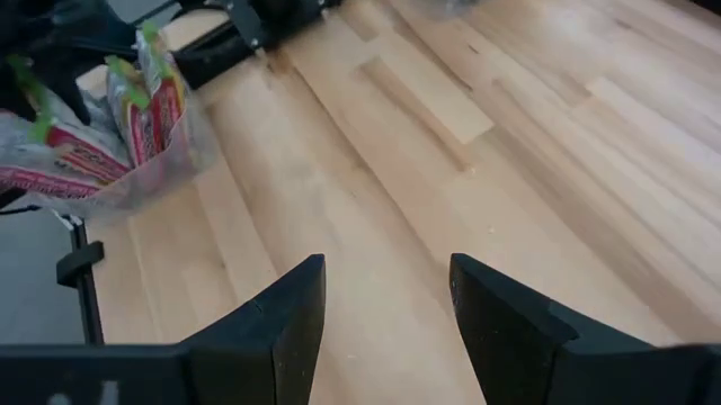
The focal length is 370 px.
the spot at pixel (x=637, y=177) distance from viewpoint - 32.4 cm
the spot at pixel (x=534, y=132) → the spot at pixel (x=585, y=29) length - 15.1 cm
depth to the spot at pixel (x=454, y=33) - 45.0 cm
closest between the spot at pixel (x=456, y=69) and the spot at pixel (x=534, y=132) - the spot at pixel (x=534, y=132)
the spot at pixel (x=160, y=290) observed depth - 38.8 cm
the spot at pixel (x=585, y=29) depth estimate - 40.6 cm
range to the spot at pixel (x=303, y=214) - 38.8 cm
